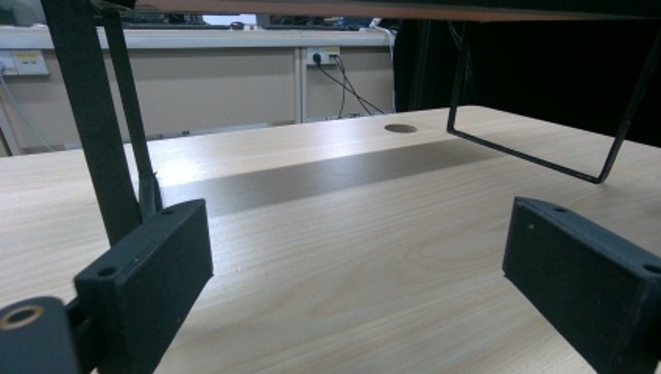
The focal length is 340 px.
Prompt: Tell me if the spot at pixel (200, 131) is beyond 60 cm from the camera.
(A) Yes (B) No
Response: A

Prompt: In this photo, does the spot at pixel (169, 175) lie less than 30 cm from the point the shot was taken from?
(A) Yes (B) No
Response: B

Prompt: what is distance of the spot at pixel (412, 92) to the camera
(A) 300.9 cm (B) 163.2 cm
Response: B

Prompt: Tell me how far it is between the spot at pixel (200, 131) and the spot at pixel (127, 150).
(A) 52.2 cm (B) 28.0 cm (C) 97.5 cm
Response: C

